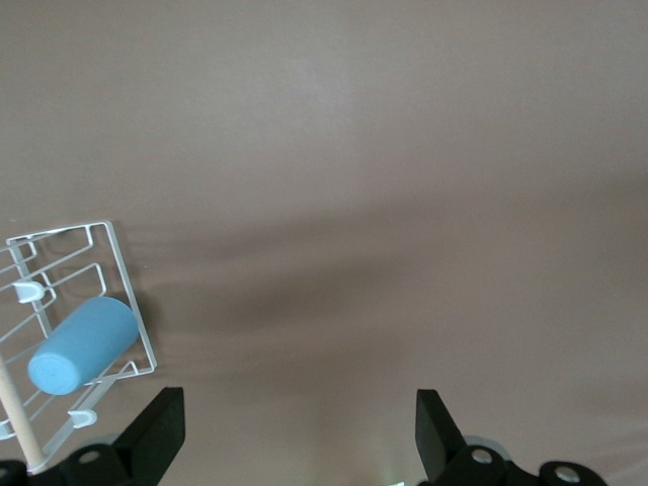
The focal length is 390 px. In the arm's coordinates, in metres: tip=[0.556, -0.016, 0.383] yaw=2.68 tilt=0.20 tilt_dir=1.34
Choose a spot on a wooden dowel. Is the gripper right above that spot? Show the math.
Wooden dowel: at (15, 418)
Spot straight below the gripper: (305, 213)
Gap right in the image ≈ -0.303 m
Gap up in the image ≈ -0.168 m
Image right, in the arm's axes = (cos(yaw), sin(yaw)) = (cos(2.68), sin(2.68)) = (-0.895, 0.445)
Image up, in the arm's axes = (-sin(yaw), cos(yaw)) = (-0.445, -0.895)
Move = gap right · image right + gap up · image up = -0.303 · (-0.895, 0.445) + (-0.168) · (-0.445, -0.895) = (0.346, 0.016) m
Target = tip + move = (0.556, -0.016) + (0.346, 0.016) = (0.902, 0.000) m
Distance to move = √(0.346² + 0.016²) = 0.346 m
Lined up (within 0.02 m)? 0.346 ≥ 0.02, so no
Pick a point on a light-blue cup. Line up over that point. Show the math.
Light-blue cup: at (84, 343)
Spot straight below the gripper: (305, 213)
Gap right in the image ≈ -0.253 m
Gap up in the image ≈ -0.116 m
Image right, in the arm's axes = (cos(yaw), sin(yaw)) = (cos(2.68), sin(2.68)) = (-0.895, 0.445)
Image up, in the arm's axes = (-sin(yaw), cos(yaw)) = (-0.445, -0.895)
Move = gap right · image right + gap up · image up = -0.253 · (-0.895, 0.445) + (-0.116) · (-0.445, -0.895) = (0.278, -0.009) m
Target = tip + move = (0.556, -0.016) + (0.278, -0.009) = (0.834, -0.025) m
Distance to move = √(0.278² + (-0.009)²) = 0.278 m
Lined up before moving (within 0.02 m)? 0.278 ≥ 0.02, so no
